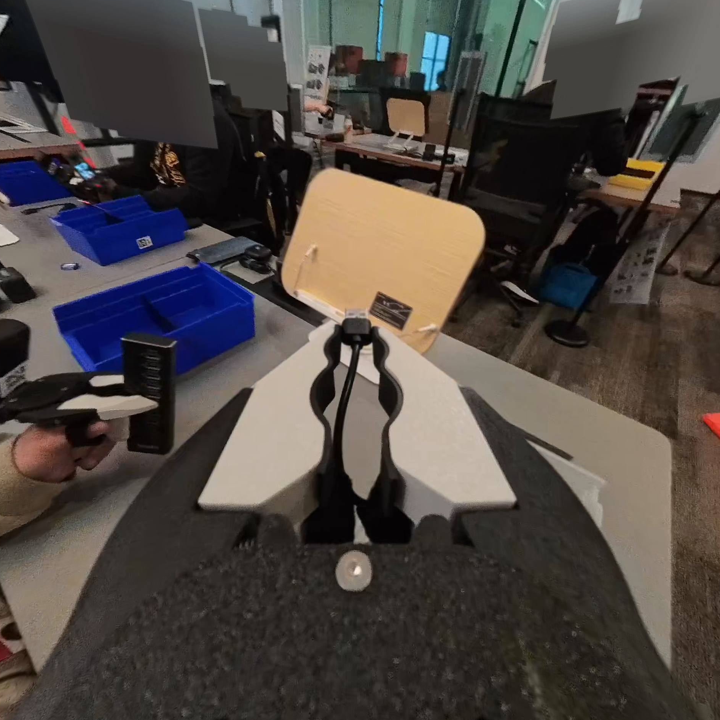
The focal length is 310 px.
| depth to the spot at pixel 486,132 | 138.0 cm |
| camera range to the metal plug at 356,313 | 14.9 cm |
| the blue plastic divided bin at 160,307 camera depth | 68.0 cm |
